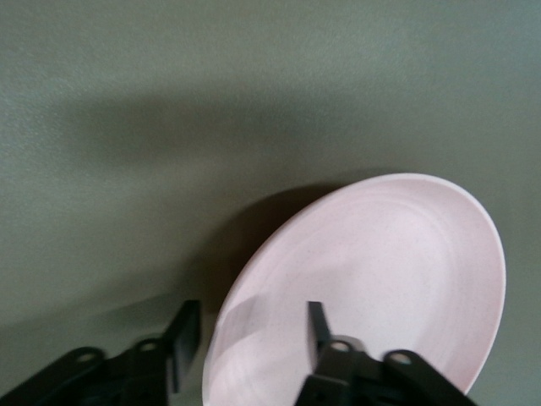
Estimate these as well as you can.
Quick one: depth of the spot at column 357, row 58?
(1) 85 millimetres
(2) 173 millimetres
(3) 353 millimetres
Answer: 2
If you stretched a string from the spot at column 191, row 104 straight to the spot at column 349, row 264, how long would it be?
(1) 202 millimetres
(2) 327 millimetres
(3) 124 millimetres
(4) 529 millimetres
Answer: 3
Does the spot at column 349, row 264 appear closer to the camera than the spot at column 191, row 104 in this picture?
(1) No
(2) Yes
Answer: 1
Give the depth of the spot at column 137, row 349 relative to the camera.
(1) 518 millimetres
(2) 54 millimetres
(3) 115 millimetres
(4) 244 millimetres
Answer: 3
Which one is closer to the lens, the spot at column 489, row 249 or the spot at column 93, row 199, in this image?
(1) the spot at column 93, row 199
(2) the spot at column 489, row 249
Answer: 1
